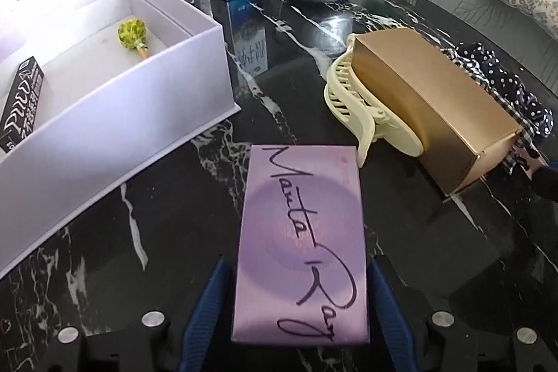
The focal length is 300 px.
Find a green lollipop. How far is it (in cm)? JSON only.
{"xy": [132, 27], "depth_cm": 20.1}
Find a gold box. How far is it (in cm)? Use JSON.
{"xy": [464, 130], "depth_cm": 12.1}
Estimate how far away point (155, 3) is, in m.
0.191
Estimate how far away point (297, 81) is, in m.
0.195
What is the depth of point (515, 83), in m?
0.169
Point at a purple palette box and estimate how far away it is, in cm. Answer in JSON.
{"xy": [300, 282], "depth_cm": 10.7}
